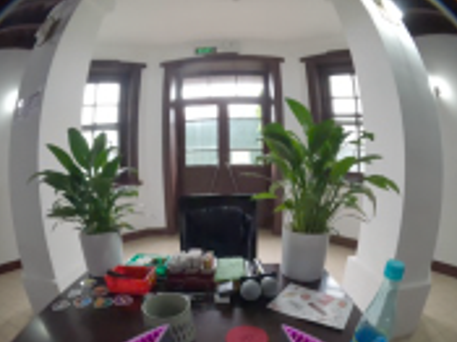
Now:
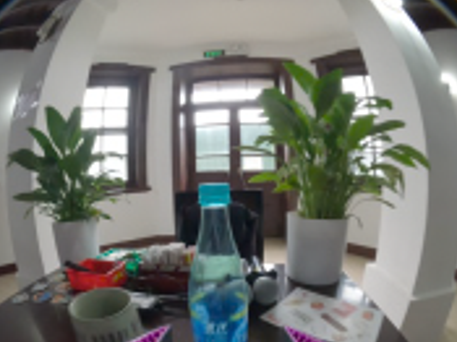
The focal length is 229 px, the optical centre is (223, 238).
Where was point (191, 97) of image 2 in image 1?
[181, 93]
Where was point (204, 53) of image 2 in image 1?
[196, 50]
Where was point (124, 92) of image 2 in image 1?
[114, 88]
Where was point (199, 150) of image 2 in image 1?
[189, 144]
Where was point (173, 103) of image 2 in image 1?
[164, 99]
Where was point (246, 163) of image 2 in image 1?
[235, 157]
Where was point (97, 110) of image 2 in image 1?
[89, 108]
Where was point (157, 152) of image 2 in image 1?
[149, 147]
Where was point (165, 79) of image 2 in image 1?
[156, 75]
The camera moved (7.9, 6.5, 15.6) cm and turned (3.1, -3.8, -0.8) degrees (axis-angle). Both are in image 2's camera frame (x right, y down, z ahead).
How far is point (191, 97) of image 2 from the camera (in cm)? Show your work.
Same point in image 1: (181, 93)
Lens distortion: too large to triangulate
Depth: about 329.7 cm
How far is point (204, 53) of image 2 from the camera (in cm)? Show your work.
Same point in image 1: (196, 50)
Lens distortion: too large to triangulate
Depth: about 270.0 cm
